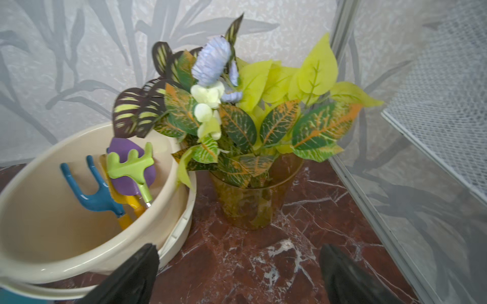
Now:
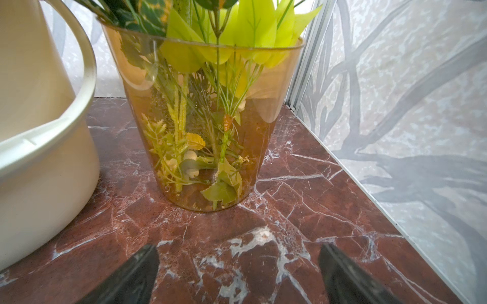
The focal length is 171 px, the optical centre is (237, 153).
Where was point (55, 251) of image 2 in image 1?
[183, 253]
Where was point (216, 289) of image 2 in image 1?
[262, 274]
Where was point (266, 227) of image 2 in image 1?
[289, 239]
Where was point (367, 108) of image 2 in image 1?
[372, 140]
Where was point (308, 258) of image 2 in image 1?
[314, 259]
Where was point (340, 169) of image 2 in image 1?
[346, 191]
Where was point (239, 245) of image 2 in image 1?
[273, 250]
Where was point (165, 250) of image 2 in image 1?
[233, 252]
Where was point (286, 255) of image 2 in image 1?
[300, 257]
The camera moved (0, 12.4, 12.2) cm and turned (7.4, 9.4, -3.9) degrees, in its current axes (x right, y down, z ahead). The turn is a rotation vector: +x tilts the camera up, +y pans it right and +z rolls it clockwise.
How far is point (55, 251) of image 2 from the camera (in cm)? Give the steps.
Match in image 1: (183, 253)
Lens distortion: small, but non-square pixels can throw off triangulation
Estimated depth ≈ 15.8 cm
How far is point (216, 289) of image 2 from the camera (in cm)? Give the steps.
Match in image 1: (262, 274)
Lens distortion: small, but non-square pixels can throw off triangulation
Estimated depth ≈ 15.2 cm
